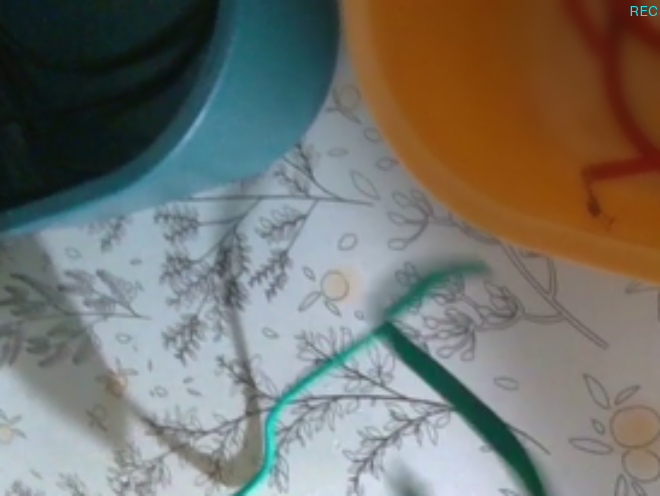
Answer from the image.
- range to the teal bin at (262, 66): 166 mm
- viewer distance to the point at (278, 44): 170 mm
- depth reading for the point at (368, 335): 209 mm
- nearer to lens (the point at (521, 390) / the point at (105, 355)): the point at (521, 390)
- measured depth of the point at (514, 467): 187 mm
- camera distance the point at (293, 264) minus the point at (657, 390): 53 mm
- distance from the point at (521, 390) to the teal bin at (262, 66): 105 mm
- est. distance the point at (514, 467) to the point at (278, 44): 124 mm
